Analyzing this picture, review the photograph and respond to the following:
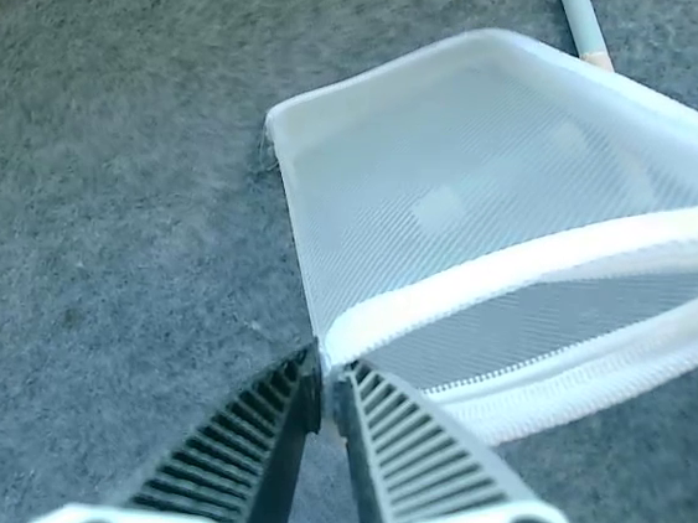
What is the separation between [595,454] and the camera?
0.739 ft

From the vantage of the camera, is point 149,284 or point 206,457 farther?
point 149,284

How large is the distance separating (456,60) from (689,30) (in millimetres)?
111

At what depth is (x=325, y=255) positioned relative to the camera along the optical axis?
25.5 cm

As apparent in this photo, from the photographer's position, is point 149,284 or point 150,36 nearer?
point 149,284

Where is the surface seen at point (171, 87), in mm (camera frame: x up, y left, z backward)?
(99, 101, -322)

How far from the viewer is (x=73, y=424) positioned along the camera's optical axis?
27.0cm

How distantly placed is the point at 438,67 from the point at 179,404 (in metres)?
0.203

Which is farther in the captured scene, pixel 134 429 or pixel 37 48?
pixel 37 48

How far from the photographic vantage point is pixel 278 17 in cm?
32.2

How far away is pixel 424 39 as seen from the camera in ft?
0.981

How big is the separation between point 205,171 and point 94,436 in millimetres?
144

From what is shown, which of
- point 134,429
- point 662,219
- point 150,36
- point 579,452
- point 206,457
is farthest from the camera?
point 150,36

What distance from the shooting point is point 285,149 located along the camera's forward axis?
29.0 cm

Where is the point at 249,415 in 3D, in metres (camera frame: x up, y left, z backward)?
(-0.028, 0.018, -0.101)

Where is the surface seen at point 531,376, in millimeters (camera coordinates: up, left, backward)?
(-25, -40, -124)

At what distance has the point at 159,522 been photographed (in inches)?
2.91

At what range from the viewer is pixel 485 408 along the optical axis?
122 millimetres

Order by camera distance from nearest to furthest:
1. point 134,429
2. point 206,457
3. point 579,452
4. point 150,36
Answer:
point 206,457
point 579,452
point 134,429
point 150,36

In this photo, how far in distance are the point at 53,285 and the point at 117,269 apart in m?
0.037

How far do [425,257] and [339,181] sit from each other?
0.067 metres

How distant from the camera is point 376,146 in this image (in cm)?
26.6

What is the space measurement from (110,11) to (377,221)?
233 mm
